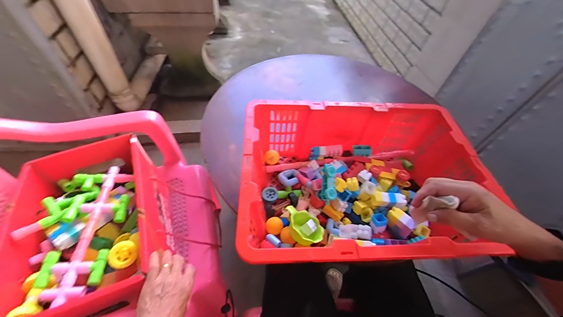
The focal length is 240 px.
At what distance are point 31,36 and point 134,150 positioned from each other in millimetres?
640

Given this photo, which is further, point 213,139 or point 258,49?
point 258,49

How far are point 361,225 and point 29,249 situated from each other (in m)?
0.66

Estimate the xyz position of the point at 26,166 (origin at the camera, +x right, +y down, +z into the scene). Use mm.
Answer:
(-571, 18, 531)

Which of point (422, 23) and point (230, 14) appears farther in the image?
point (230, 14)

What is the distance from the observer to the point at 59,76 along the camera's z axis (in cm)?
87.3

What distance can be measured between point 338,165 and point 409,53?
52.02 inches

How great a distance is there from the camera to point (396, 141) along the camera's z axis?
62.5cm

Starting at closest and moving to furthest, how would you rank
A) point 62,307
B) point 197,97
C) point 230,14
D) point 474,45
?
point 62,307
point 474,45
point 197,97
point 230,14

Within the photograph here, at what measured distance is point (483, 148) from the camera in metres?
0.92

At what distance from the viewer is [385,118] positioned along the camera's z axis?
56.9cm

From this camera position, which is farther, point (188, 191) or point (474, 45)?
point (474, 45)

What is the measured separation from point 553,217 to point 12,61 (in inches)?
69.08

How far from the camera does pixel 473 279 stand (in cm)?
77.3

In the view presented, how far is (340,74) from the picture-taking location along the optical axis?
86.0cm

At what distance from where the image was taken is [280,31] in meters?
2.04

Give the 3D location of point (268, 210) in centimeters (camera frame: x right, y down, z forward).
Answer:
(-2.9, 11.4, 52.3)

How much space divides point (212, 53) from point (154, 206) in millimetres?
1643

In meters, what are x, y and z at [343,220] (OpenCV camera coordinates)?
(0.137, 0.137, 0.526)

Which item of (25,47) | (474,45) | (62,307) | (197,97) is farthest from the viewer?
(197,97)

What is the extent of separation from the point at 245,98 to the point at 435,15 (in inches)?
46.71

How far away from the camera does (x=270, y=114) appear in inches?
21.74

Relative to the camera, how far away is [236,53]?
1920mm
